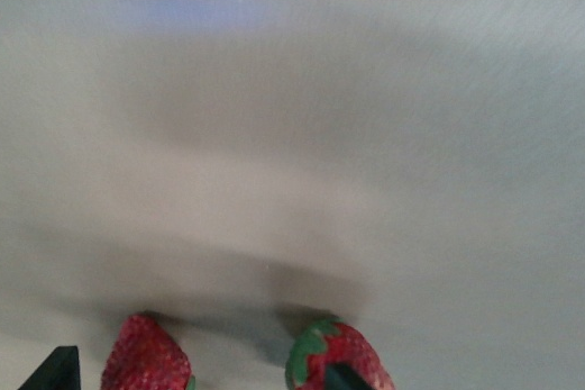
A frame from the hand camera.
The left/right gap between the gripper fingers and the red strawberry at (147, 379) measures 19 millimetres left.
